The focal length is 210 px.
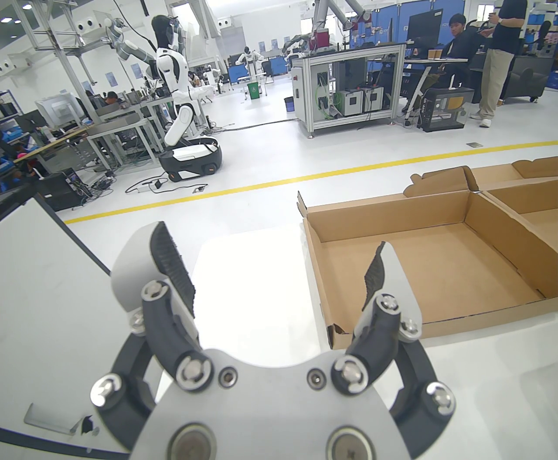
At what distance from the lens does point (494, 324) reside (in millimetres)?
233

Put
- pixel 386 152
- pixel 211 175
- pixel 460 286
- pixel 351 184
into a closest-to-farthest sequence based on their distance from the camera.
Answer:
1. pixel 460 286
2. pixel 351 184
3. pixel 386 152
4. pixel 211 175

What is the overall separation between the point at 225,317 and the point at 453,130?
3368 millimetres

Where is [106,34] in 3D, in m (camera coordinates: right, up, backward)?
(-2.322, 2.773, -2.597)

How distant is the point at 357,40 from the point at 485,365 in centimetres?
415.1

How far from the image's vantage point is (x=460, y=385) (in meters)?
0.213

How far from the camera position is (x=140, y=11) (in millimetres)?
4706

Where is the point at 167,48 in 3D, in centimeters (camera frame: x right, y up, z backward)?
(-102.0, 179.0, -190.1)

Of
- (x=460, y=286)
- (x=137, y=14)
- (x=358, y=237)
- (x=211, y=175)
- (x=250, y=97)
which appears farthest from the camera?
(x=250, y=97)

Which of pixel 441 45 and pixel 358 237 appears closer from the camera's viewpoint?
pixel 358 237

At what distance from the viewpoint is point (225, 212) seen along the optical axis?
1.912 meters

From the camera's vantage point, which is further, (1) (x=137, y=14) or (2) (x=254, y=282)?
(1) (x=137, y=14)

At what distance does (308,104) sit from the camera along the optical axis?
8.906 ft

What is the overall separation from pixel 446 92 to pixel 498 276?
10.082 feet

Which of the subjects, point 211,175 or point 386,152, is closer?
point 386,152

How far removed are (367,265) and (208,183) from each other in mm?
2335

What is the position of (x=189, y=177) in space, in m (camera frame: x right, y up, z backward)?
(-1.017, 0.687, -2.554)

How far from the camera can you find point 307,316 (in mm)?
320

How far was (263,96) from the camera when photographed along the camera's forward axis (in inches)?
251.36

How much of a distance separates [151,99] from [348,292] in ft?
12.638

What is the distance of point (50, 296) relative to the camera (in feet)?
1.127

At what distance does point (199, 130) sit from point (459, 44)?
393.0 centimetres

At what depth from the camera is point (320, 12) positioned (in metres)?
2.411
